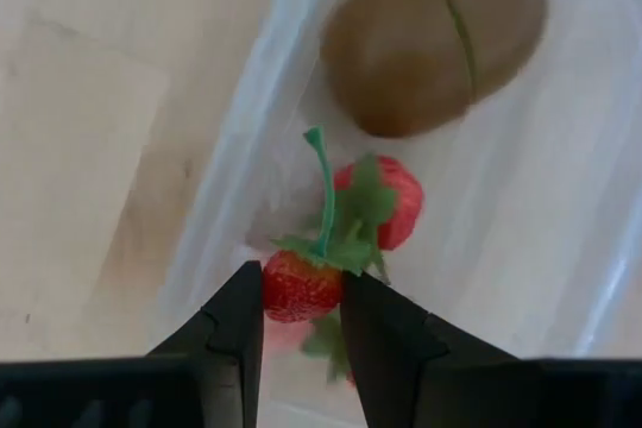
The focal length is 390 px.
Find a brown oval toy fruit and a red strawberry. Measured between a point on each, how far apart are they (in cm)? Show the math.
Brown oval toy fruit: at (395, 52), depth ≈ 10.4 cm
Red strawberry: at (300, 285), depth ≈ 9.6 cm
Offset in the image plane ≈ 6.7 cm
Depth offset = 10.4 - 9.6 = 0.8 cm
Total distance = sqrt(offset in the image plane^2 + depth offset^2) = sqrt(6.7^2 + 0.8^2) = 6.7 cm
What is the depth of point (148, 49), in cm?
13.0
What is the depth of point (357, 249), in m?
0.111
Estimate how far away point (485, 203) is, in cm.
15.8
